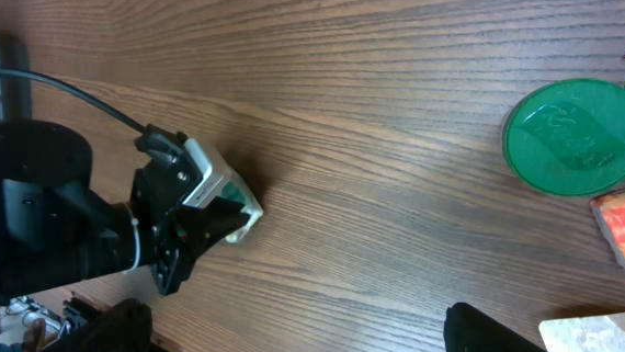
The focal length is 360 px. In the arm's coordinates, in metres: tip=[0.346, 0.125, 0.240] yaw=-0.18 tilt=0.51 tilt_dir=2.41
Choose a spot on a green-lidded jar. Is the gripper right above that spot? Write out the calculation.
Green-lidded jar: at (577, 124)
Going straight down, the gripper lands at: (427, 186)
Offset right in the image ≈ 0.087 m
Offset up in the image ≈ 0.053 m
Image right, in the arm's axes = (cos(yaw), sin(yaw)) = (cos(-0.18), sin(-0.18)) = (0.984, -0.179)
Image up, in the arm's axes = (-sin(yaw), cos(yaw)) = (0.179, 0.984)
Move = offset right · image right + offset up · image up = 0.087 · (0.984, -0.179) + 0.053 · (0.179, 0.984) = (0.095, 0.037) m
Target = tip + move = (0.346, 0.125) + (0.095, 0.037) = (0.441, 0.162) m
Distance to move = √(0.095² + 0.037²) = 0.102 m
Lined up (within 0.02 m)? 0.102 ≥ 0.02, so no
